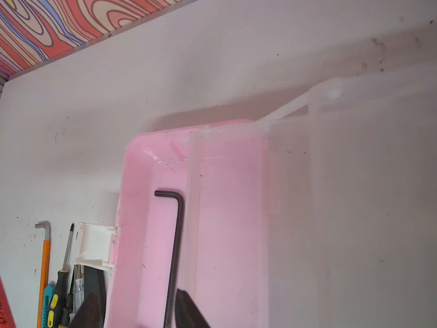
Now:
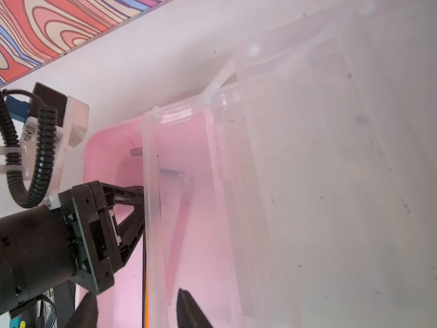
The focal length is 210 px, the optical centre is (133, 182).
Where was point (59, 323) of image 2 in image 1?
hidden
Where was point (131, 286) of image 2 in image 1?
[157, 287]
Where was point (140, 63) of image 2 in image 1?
[189, 56]
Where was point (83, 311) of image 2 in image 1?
on the gripper
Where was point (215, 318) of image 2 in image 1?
out of view
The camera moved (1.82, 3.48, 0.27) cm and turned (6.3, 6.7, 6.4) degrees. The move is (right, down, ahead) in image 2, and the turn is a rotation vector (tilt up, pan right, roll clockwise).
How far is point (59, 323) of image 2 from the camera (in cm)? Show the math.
Match in image 1: hidden, so can't triangulate
Depth by eye ≈ 27.8 cm
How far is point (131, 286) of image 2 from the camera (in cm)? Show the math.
Match in image 1: (157, 287)
Lens distortion: small, but non-square pixels can throw off triangulation
Depth by eye ≈ 26.1 cm
